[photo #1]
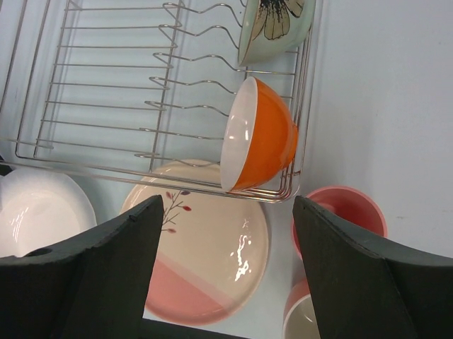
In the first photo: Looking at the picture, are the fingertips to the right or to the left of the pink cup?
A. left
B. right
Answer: A
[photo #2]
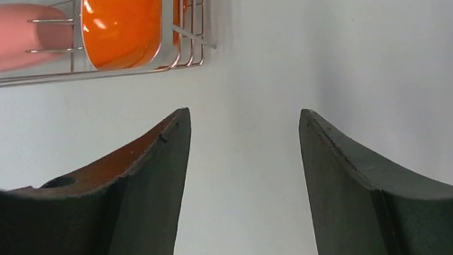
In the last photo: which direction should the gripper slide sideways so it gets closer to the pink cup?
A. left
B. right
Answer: A
